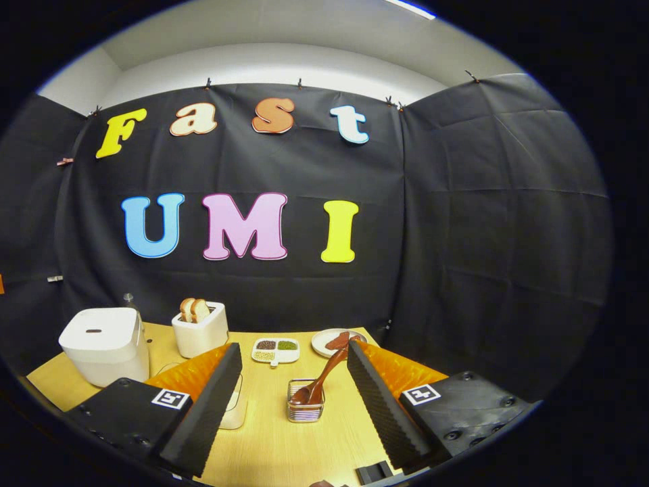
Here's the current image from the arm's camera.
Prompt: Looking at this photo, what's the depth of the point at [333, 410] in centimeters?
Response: 36.8

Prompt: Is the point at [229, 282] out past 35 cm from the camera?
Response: yep

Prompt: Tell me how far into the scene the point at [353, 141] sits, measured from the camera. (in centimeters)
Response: 103.8

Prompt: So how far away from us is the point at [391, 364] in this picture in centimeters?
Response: 10.1

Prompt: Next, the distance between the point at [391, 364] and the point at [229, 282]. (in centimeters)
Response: 86.2

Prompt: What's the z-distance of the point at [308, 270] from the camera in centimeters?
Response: 95.0

